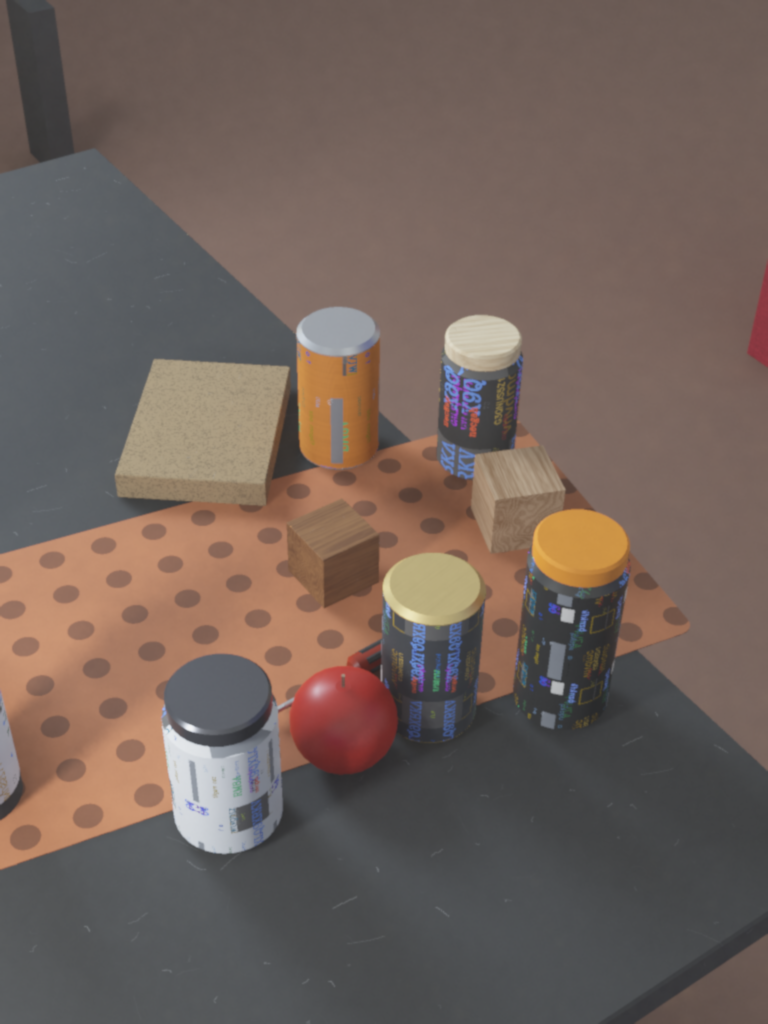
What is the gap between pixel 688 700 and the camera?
101.1 cm

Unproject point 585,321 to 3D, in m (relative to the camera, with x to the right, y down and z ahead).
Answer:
(0.390, -0.369, 2.785)

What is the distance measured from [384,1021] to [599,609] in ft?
0.917

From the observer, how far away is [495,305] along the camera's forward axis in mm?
2822

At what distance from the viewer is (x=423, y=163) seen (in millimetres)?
3255

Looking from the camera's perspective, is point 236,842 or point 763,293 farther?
point 763,293

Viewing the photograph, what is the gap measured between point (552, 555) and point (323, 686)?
0.560 ft

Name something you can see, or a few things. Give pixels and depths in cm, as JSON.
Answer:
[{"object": "can", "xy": [338, 387], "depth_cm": 113.3}, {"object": "jar", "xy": [478, 391], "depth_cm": 111.9}]

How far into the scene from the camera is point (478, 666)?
3.134 ft

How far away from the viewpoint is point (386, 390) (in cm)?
260.7

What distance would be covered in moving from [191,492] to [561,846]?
42.4 centimetres

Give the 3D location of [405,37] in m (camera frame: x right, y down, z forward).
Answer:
(0.056, -1.243, 3.772)

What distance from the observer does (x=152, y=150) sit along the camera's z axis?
328.2 cm

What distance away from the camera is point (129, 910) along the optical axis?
87.7 centimetres

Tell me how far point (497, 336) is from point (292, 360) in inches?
10.07

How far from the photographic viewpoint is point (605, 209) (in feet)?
10.208

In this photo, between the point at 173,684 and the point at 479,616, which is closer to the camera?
the point at 173,684
